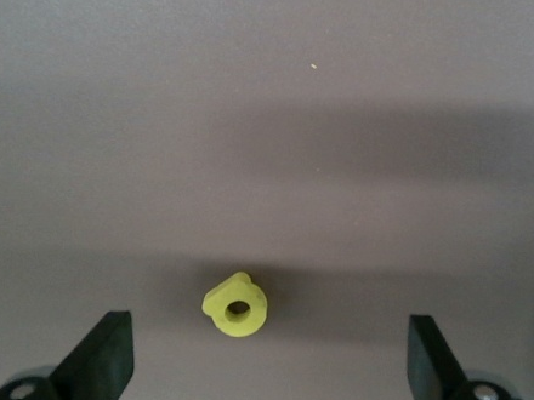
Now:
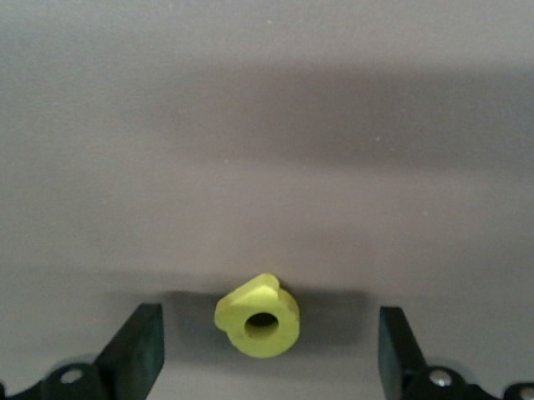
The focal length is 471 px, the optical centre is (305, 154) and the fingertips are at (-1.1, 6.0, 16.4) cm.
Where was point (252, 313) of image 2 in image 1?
[230, 302]
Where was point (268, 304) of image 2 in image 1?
[242, 295]
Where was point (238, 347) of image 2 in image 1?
[220, 328]
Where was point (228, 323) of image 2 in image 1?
[212, 309]
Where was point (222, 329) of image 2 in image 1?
[208, 314]
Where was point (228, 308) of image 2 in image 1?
[212, 299]
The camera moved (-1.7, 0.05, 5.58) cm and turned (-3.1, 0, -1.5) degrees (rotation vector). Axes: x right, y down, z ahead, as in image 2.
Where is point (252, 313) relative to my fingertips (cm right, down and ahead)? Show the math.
In image 1: (230, 302)
Lens distortion: small
Corrected for the turn = (230, 302) rotated by (3.1, 0, 1.5) degrees = (228, 272)
Shift in y = 272 - 313 = -41 px
Pixels from centre = 272 - 154 = 118 px
Depth = (focal length × move down - pixels from centre × move ahead) / shift = (471 × 0.05 - 118 × 5.58) / (-41) = (23.55 - 658.44) / (-41) = -634.89 / (-41) = 15.5 cm
Right of the camera = (x - centre x) × depth / focal length = (252 - 305) × 15.5 / 471 = -1.7 cm
Down from the camera = (y - centre y) × depth / focal length = (313 - 154) × 15.5 / 471 = 5.2 cm
From the fingertips = (right, down, depth) - fingertips = (-1.7, 5.2, 15.5) - (-1.1, 6.0, 16.4) = (-0.6, -0.8, -0.9) cm
Would closing now pinch that exact spot? yes
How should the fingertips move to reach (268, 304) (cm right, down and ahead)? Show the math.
In image 1: (242, 295)
Lens distortion: small
Corrected for the turn = (242, 295) rotated by (3.1, 0, 1.5) degrees = (240, 266)
Shift in y = 266 - 304 = -38 px
Pixels from centre = 266 - 154 = 112 px
Depth = (focal length × move down - pixels from centre × move ahead) / shift = (471 × 0.05 - 112 × 5.58) / (-38) = (23.55 - 624.96) / (-38) = -601.41 / (-38) = 15.8 cm
Right of the camera = (x - centre x) × depth / focal length = (268 - 305) × 15.8 / 471 = -1.2 cm
Down from the camera = (y - centre y) × depth / focal length = (304 - 154) × 15.8 / 471 = 5.0 cm
From the fingertips = (right, down, depth) - fingertips = (-1.2, 5.0, 15.8) - (-1.1, 6.0, 16.4) = (-0.1, -1.0, -0.6) cm
Would closing now pinch that exact spot? yes
